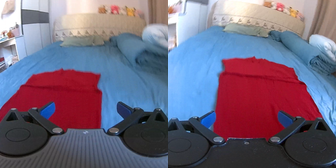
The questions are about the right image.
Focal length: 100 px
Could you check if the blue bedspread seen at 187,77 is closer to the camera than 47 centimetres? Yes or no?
yes

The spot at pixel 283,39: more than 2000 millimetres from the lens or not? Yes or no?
no

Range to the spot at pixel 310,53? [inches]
28.9 inches or so.

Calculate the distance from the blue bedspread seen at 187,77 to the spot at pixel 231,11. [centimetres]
The distance is about 160.7 centimetres.

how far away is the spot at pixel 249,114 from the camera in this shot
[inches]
Approximately 11.2 inches.

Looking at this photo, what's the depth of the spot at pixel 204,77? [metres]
That's 0.370 metres.

